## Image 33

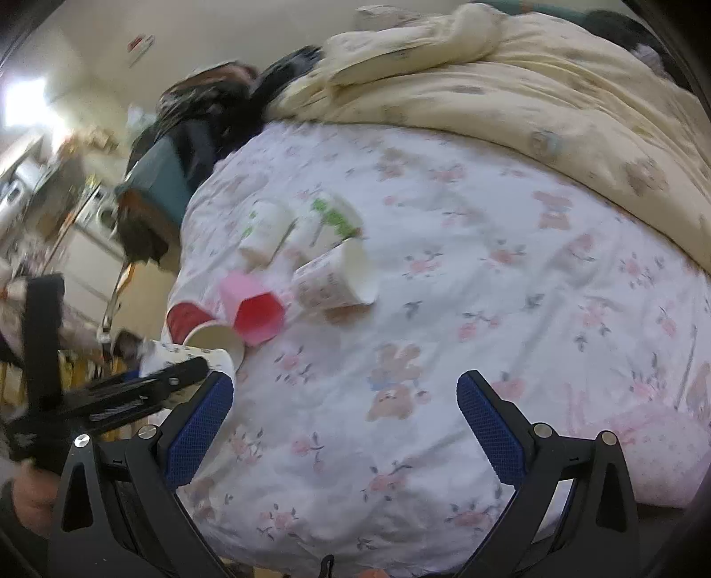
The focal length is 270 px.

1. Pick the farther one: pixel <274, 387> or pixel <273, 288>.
Pixel <273, 288>
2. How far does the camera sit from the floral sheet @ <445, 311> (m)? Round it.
Around 0.26 meters
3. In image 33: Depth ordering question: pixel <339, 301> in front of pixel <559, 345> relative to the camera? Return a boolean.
False
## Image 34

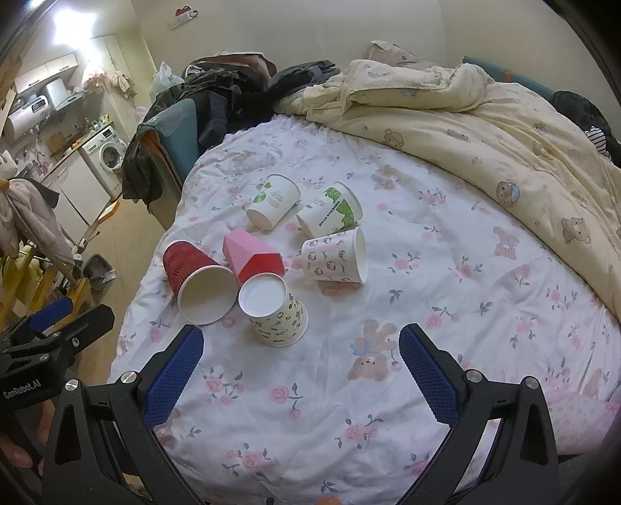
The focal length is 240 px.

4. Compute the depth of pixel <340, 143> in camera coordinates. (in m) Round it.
Around 0.56 meters
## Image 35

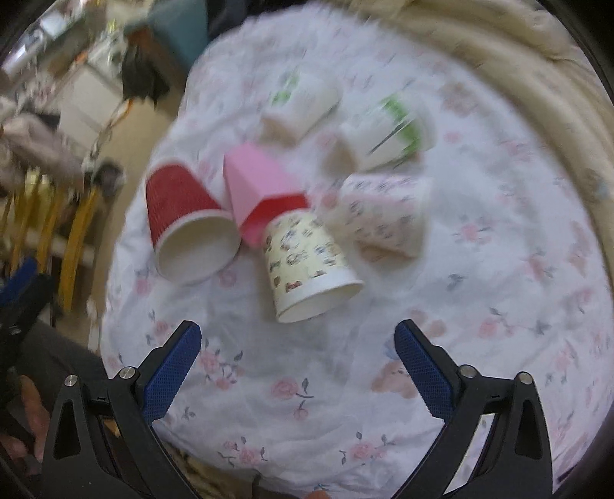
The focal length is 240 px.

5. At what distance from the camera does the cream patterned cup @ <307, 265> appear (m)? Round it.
Around 0.15 meters
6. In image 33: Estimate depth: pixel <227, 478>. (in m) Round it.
Around 0.24 meters
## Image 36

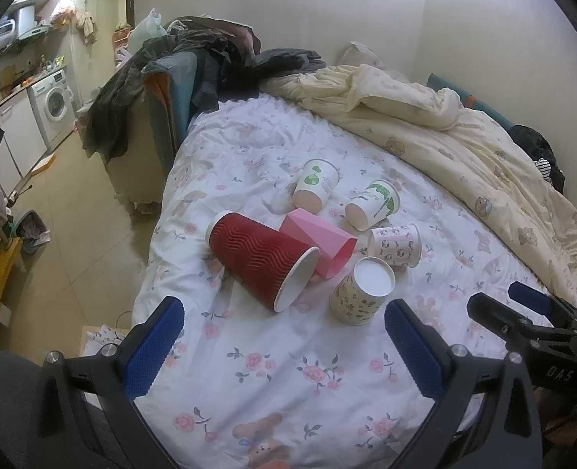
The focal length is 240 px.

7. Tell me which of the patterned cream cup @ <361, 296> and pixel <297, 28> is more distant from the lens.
Pixel <297, 28>
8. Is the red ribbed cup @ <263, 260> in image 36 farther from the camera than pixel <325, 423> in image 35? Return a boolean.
True
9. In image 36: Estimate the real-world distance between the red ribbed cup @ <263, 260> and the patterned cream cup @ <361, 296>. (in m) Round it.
Around 0.11 meters
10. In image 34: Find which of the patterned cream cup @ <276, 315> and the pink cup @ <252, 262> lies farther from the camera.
The pink cup
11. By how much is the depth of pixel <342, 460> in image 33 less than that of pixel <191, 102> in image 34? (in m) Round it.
0.38 meters
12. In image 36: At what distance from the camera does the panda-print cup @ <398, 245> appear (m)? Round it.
Around 0.31 meters
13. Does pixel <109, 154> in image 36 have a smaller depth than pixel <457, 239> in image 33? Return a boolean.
False
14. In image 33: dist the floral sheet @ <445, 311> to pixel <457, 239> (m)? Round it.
Around 0.09 meters
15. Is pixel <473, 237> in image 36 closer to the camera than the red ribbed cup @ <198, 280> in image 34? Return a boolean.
False
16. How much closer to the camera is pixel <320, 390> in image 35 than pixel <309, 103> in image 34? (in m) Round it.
0.47 meters
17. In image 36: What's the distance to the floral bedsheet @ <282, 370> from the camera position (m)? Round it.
Around 0.23 meters
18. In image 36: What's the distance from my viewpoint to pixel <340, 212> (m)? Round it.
Around 0.41 meters
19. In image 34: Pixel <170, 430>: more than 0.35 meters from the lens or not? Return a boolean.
False
